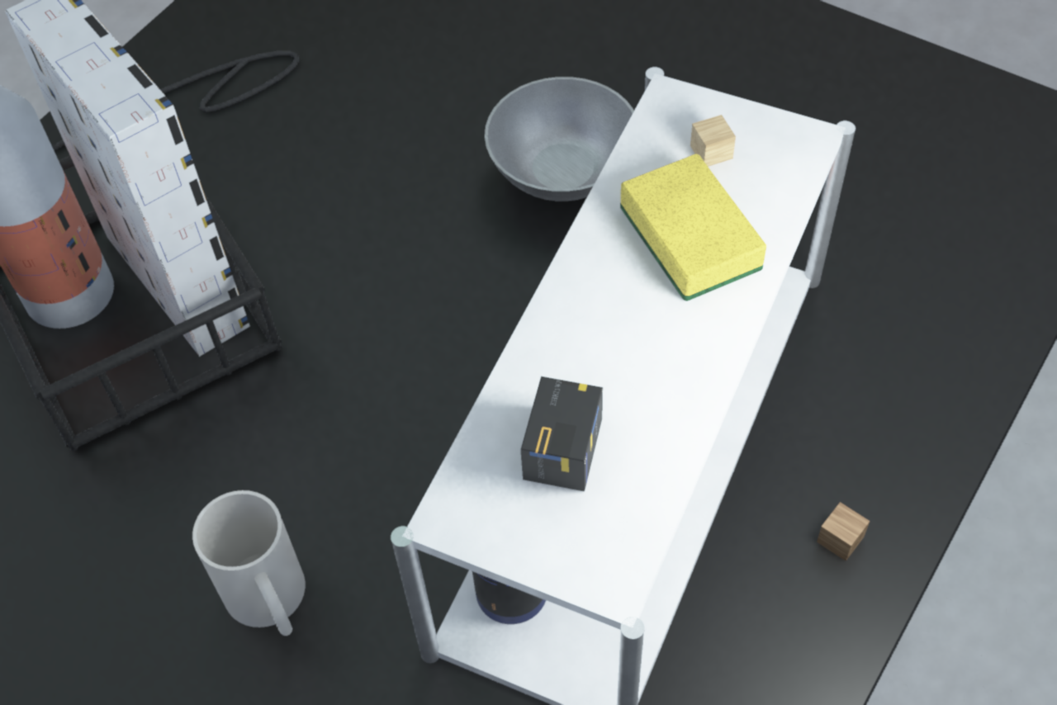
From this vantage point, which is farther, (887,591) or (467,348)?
(467,348)

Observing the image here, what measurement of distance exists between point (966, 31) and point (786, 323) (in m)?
1.595

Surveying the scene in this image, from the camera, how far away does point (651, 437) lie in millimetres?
996

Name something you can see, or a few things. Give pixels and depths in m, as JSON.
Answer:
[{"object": "block", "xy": [713, 140], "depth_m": 1.122}, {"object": "sponge", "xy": [692, 227], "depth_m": 1.067}]

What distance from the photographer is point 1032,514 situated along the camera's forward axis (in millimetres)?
2063

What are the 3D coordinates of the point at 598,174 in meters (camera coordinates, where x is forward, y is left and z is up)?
(1.418, -0.072, 0.184)

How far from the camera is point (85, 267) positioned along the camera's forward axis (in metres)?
1.296

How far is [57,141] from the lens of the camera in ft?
4.849

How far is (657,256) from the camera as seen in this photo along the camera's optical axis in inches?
42.49

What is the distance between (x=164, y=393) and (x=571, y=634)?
17.51 inches

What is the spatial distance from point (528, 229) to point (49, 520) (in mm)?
533

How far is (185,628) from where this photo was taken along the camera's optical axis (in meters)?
1.155

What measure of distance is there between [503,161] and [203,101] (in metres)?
0.349

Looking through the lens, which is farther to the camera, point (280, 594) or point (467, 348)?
point (467, 348)

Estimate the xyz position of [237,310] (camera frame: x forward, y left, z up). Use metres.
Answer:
(1.301, 0.276, 0.040)

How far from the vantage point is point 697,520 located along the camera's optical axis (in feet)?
3.880

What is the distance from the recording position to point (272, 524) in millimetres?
1134

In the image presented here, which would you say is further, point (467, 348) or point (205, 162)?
point (205, 162)
